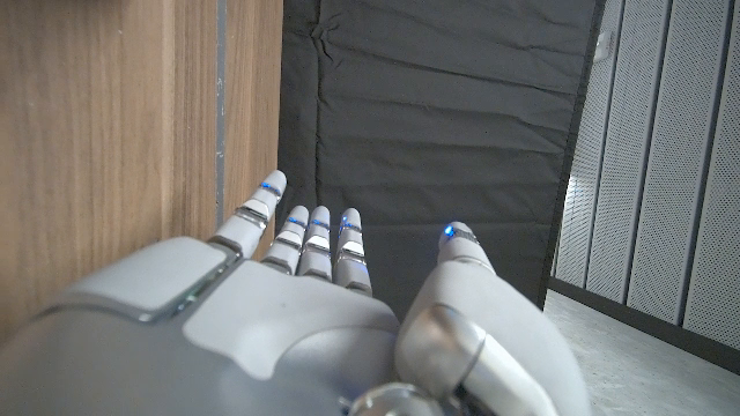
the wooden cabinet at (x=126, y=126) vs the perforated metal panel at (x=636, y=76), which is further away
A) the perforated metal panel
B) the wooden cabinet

A

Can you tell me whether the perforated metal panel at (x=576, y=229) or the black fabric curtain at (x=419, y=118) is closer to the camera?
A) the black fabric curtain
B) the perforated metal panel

A

